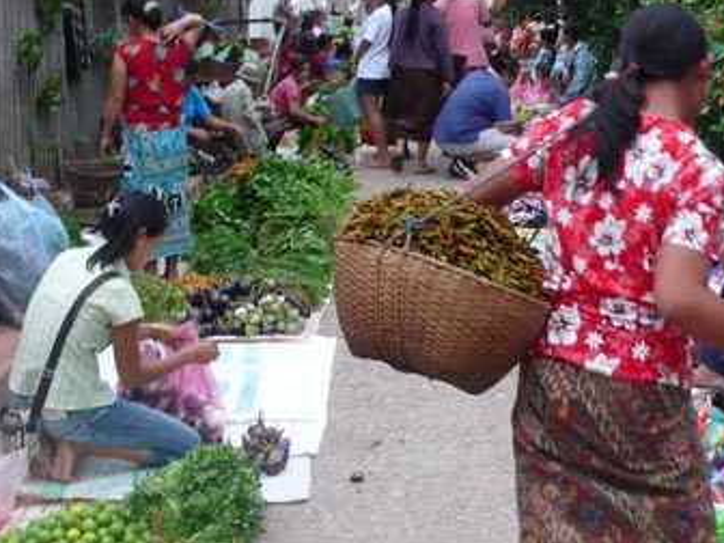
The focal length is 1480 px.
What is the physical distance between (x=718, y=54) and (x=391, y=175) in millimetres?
4428

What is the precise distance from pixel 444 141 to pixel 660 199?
1007cm

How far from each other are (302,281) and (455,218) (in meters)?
5.99

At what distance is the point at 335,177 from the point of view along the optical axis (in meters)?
12.3

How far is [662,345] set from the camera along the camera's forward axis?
361 centimetres

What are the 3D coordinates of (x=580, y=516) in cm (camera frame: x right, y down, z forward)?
(55, 61, 370)

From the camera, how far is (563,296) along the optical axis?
371 centimetres

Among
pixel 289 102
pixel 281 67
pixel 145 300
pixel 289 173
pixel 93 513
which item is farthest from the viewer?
pixel 281 67

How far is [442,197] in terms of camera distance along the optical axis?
3878 mm

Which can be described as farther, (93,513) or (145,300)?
(145,300)

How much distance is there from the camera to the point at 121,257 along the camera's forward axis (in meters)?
6.12

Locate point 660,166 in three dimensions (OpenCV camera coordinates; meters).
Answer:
(0.70, -0.25, 3.51)

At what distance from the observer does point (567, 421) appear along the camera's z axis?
3.67 metres

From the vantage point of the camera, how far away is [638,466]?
3.65 meters

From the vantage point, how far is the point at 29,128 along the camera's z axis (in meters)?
11.7

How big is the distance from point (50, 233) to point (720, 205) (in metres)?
5.66

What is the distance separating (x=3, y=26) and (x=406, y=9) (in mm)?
4634

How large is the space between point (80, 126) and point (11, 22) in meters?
2.23

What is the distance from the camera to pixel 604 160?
3.54 metres

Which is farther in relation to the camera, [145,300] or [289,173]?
[289,173]

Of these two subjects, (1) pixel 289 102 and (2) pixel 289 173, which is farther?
(1) pixel 289 102

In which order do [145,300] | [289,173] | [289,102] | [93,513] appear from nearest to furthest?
[93,513] < [145,300] < [289,173] < [289,102]

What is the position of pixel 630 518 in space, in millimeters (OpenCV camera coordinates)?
(662, 610, 3657)
